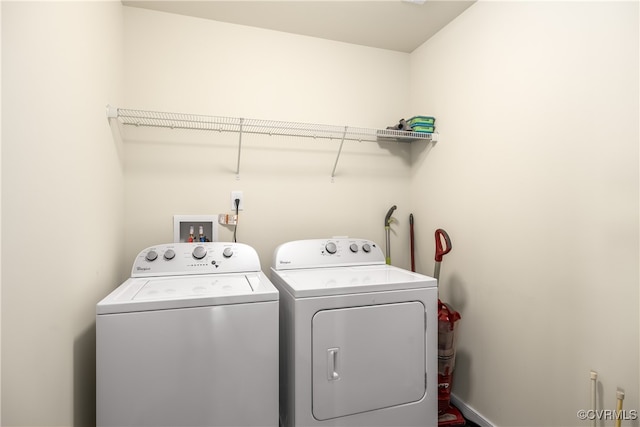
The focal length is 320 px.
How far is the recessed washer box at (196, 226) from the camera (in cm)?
210.9
